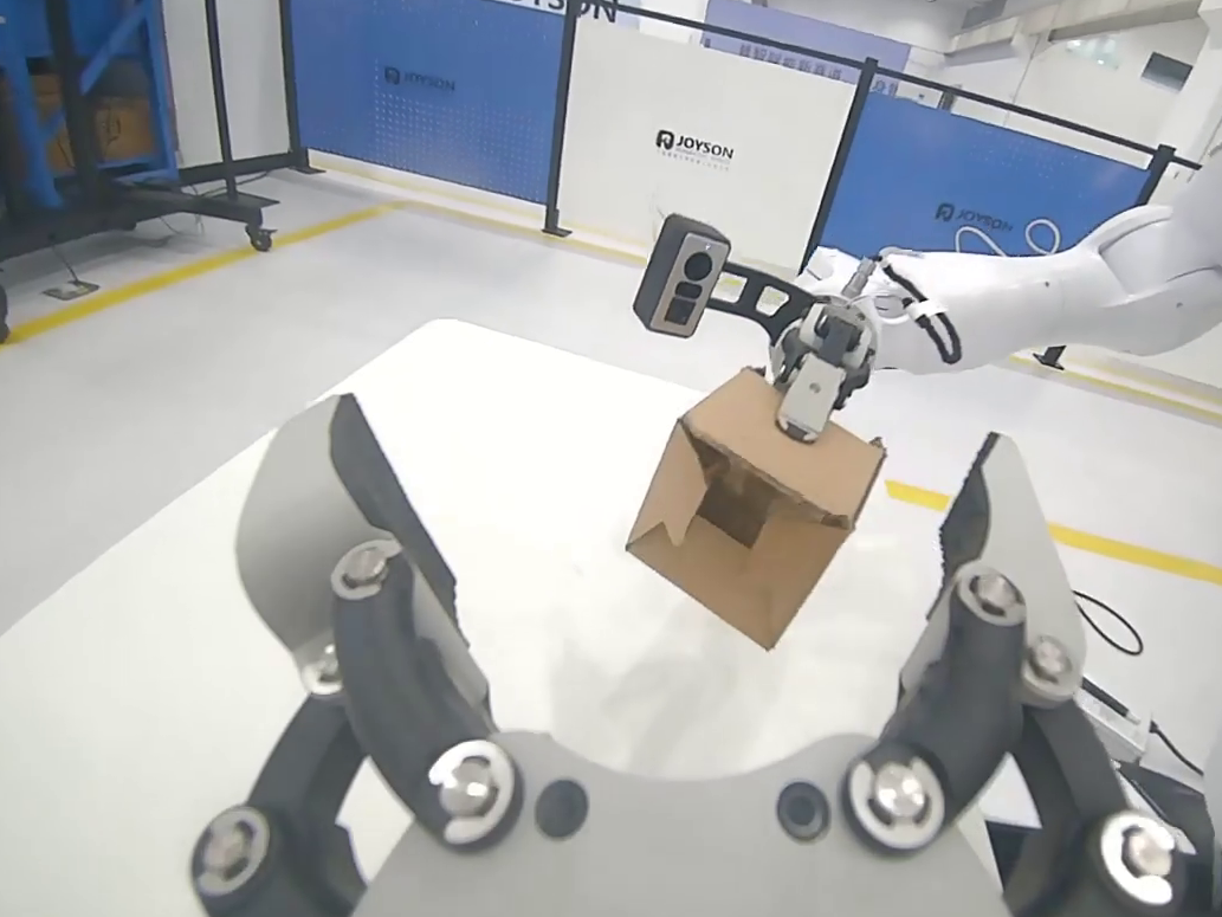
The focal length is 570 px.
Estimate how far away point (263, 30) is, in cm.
267.5
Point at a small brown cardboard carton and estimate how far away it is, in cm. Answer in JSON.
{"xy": [699, 533], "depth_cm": 26.8}
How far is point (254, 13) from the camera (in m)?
2.585
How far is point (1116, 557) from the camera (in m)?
1.700
